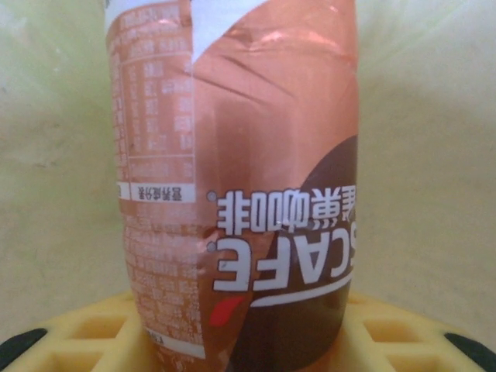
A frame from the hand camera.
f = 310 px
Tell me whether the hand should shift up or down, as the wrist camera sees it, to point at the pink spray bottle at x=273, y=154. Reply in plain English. There isn't a pink spray bottle in this view.
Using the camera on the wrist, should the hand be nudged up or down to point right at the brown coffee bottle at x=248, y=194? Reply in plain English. As shown by the wrist cam, the gripper reaches the brown coffee bottle at x=248, y=194 in aim by moving up.
